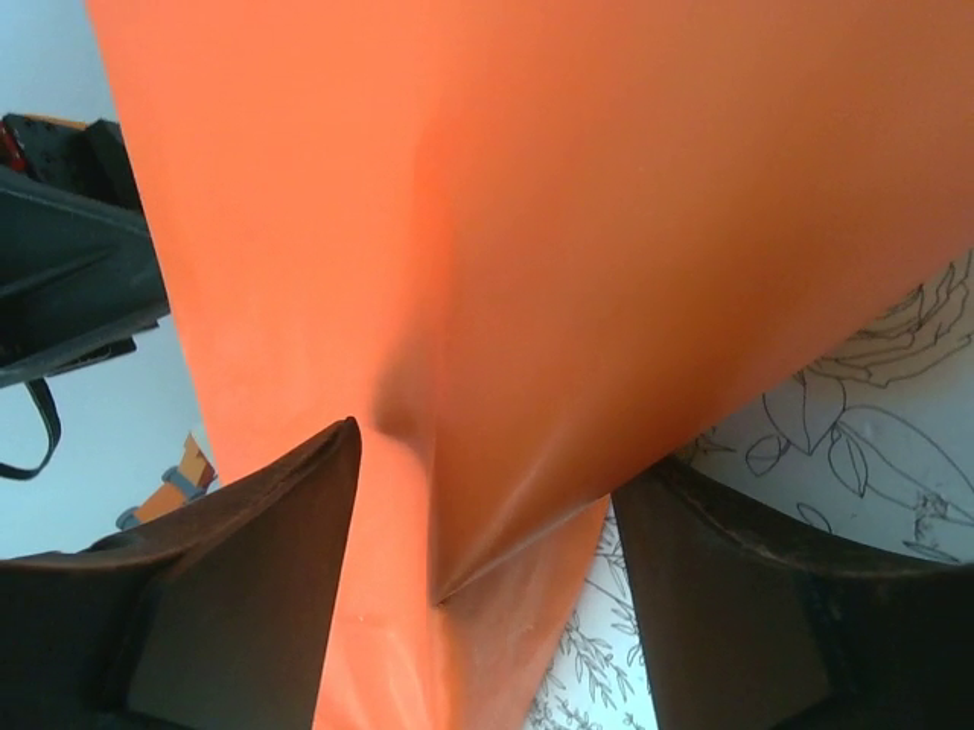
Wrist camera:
Identify whether the paper at (579, 228) is left or right of the gripper in the image.
[A] left
[B] right
Answer: B
